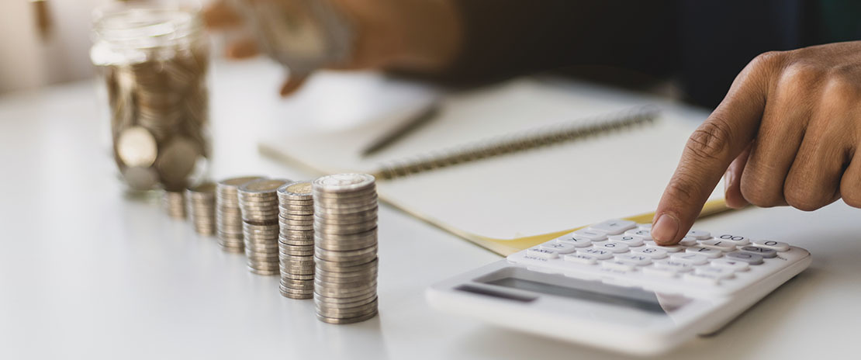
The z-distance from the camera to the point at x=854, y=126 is 54.1 cm.
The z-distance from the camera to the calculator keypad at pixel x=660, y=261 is 51.0 cm.
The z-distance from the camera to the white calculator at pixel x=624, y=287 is 49.1 cm.
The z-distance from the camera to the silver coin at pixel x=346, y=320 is 51.4 cm.
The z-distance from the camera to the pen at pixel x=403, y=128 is 85.1 cm.
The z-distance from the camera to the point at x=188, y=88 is 71.8 cm.
